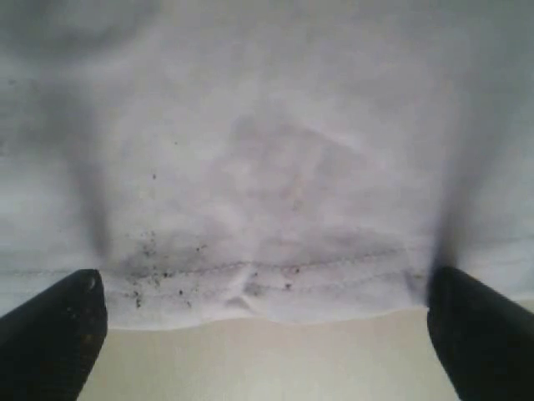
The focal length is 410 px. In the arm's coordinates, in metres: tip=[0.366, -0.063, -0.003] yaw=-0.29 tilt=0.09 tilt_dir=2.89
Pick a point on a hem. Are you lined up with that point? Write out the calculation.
Hem: at (267, 284)
Spot straight below the gripper: (273, 282)
Error right in the image ≈ -0.002 m
Error up in the image ≈ -0.001 m
Image right, in the arm's axes = (cos(yaw), sin(yaw)) = (cos(-0.29), sin(-0.29)) = (0.958, -0.286)
Image up, in the arm's axes = (-sin(yaw), cos(yaw)) = (0.286, 0.958)
Move = error right × image right + error up × image up = -0.002 × (0.958, -0.286) + (-0.001) × (0.286, 0.958) = (-0.002, 0.000) m
Goal = tip + move = (0.366, -0.063) + (-0.002, 0.000) = (0.364, -0.063) m
Distance to move = √((-0.002)² + 0.000²) = 0.002 m
Lined up (within 0.02 m)? 0.002 < 0.02, so yes
